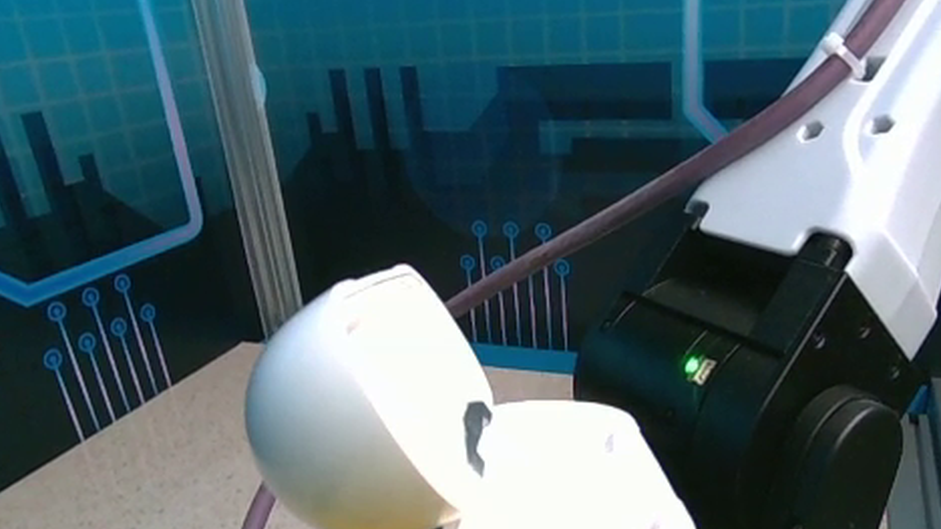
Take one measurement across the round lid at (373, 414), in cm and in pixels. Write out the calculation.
Actual span ~ 2.5 cm
Edge pixels: (265, 484), (472, 352)
Apparent span = sqrt((472 - 265)**2 + (484 - 352)**2) = 246 px
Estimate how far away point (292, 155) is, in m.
0.888
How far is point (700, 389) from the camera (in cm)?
19.0
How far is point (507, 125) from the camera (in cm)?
79.0
